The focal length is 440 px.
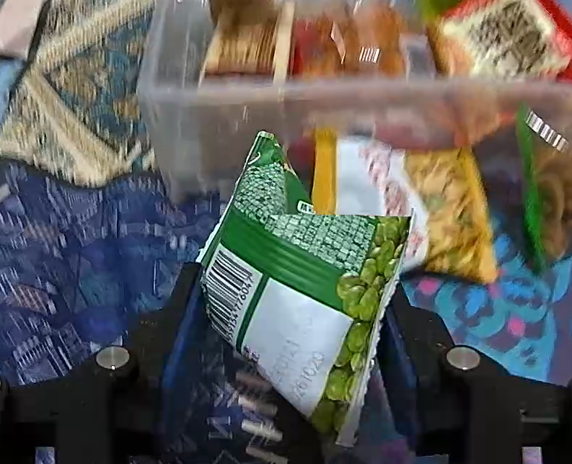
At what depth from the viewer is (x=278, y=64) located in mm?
177

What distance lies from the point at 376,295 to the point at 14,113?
0.227 meters

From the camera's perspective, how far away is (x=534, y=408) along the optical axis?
6.7cm

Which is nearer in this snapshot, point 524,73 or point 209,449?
point 209,449

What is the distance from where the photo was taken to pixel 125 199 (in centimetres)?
20.7

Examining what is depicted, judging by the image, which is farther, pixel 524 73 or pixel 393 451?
pixel 524 73

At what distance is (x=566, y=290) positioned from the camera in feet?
0.597

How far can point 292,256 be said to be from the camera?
9.5cm

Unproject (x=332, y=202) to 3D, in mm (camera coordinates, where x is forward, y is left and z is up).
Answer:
(179, -19, 12)

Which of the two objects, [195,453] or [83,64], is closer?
[195,453]

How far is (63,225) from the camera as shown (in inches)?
7.76

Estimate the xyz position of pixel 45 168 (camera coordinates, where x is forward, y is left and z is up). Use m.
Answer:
(0.209, 0.127, 0.029)

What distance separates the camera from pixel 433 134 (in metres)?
0.184

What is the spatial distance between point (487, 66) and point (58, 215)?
0.755 ft

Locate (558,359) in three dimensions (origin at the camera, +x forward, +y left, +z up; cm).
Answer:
(16.2, -11.7, -6.0)

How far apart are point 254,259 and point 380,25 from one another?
0.520 ft

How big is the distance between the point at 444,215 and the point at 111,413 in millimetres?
154

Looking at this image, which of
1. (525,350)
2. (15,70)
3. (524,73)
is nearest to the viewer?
(525,350)

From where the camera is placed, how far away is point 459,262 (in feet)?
0.579

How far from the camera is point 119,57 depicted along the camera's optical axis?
27.0cm

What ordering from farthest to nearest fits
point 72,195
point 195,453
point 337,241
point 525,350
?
1. point 72,195
2. point 525,350
3. point 195,453
4. point 337,241

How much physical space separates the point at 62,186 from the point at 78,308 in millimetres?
71

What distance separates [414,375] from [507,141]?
0.160 m
